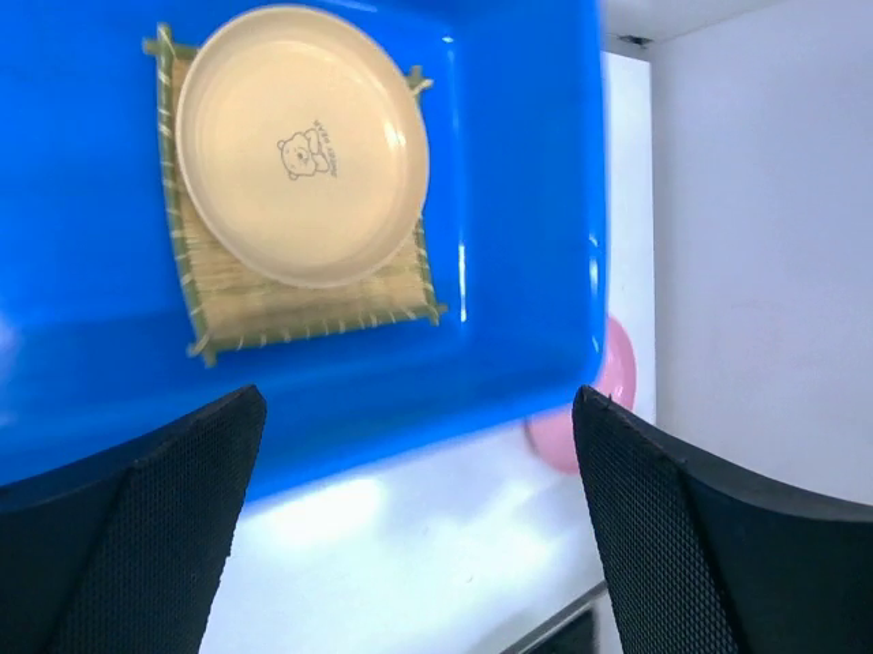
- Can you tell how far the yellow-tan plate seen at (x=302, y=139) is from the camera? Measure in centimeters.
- 40.6 cm
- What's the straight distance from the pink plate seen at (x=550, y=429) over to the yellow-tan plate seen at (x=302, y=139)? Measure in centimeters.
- 42.4 cm
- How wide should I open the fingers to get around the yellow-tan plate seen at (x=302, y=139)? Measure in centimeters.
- 19.8 cm
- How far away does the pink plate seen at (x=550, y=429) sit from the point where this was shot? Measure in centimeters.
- 63.9 cm
